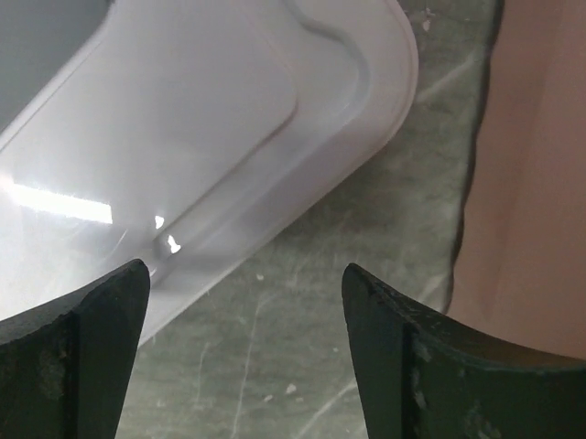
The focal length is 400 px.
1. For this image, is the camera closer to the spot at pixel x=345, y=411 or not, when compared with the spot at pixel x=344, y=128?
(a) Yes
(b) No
b
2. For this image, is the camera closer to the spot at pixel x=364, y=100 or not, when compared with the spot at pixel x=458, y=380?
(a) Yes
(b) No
b
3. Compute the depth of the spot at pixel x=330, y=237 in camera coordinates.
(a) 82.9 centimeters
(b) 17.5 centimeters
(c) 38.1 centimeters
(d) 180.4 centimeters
b
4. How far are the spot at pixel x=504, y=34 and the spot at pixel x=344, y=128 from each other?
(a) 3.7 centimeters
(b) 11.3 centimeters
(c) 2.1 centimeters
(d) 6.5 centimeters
d
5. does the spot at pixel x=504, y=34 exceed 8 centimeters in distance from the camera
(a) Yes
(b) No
a
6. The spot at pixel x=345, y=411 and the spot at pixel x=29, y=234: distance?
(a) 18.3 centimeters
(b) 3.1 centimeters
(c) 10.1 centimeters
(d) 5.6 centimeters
a
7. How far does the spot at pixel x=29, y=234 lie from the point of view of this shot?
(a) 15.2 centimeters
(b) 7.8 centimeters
a
